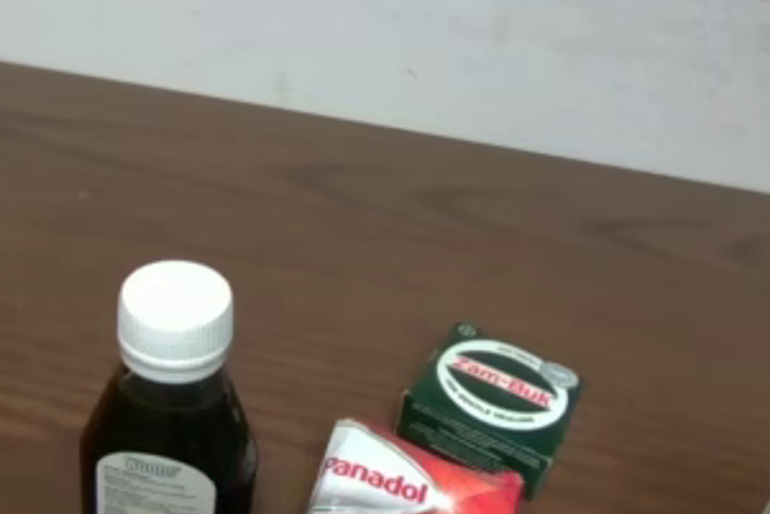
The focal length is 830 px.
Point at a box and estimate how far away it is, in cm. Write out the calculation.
Pixel: (487, 405)
Endpoints: (422, 373), (561, 439)
Size in the image = √((561 − 422)² + (439 − 373)²) = 154 px
Real size ≈ 6.0 cm
Depth = focal length × real size ÷ size in the image = 830 × 6.0 ÷ 154 = 32.3 cm
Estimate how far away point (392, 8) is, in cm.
56.8
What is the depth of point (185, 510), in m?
0.243
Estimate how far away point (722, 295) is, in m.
0.492
